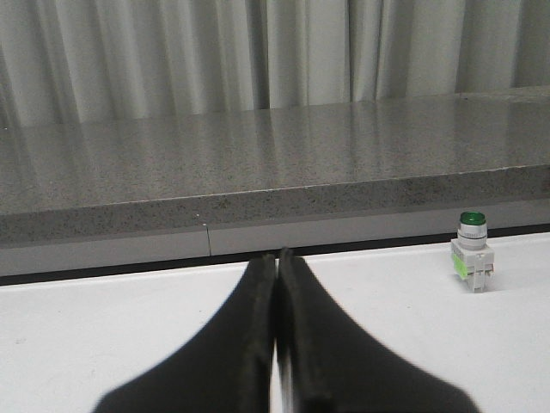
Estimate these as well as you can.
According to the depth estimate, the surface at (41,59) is 41.3 in from the camera.
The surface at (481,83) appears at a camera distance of 46.5 in.
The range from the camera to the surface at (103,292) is 19.9 in.
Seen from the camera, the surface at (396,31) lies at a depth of 42.1 in.
